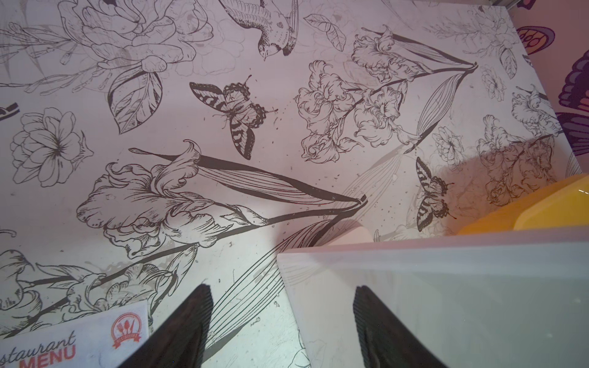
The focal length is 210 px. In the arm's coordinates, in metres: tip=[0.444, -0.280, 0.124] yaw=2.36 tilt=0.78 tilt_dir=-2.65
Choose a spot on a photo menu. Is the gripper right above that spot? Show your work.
Photo menu: at (64, 347)
Spot straight below the gripper: (254, 269)
Gap right in the image ≈ -0.137 m
Gap up in the image ≈ -0.047 m
Image right, in the arm's axes = (cos(yaw), sin(yaw)) = (cos(2.36), sin(2.36)) = (-0.710, 0.704)
Image up, in the arm's axes = (-sin(yaw), cos(yaw)) = (-0.704, -0.710)
Move = gap right × image right + gap up × image up = -0.137 × (-0.710, 0.704) + (-0.047) × (-0.704, -0.710) = (0.130, -0.063) m
Goal = tip + move = (0.444, -0.280) + (0.130, -0.063) = (0.574, -0.343) m
Length of the move = √(0.130² + (-0.063)²) = 0.144 m
Lined up (within 0.02 m)? 0.144 ≥ 0.02, so no
